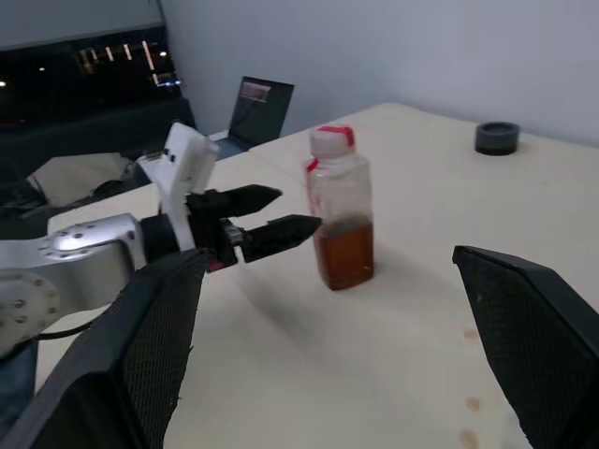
From which side should air be blown at the small dark round cap at column 498, row 137 to move it toward the photo's middle, left or right?
Right

Which side of the bottle at column 338, row 173 needs a block so the small dark round cap at column 498, row 137 can't slide sideways into it, right or left, from the camera's view?
Right

In a depth map coloured red for near and blue for far, would the bottle at column 338, row 173 be bluer than the small dark round cap at column 498, row 137?
No

